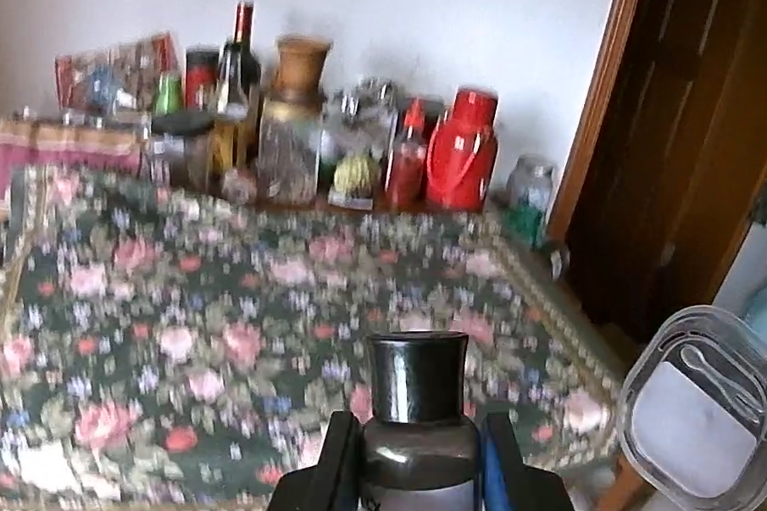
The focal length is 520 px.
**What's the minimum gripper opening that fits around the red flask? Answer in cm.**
Around 10.2 centimeters across.

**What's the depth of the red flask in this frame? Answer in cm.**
It's roughly 75.2 centimeters from the lens.

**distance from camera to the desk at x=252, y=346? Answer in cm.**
It's 50.8 centimeters away.

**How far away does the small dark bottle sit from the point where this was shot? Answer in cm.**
Estimated at 10.1 centimeters.

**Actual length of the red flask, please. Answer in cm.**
I make the red flask about 19.0 centimeters.

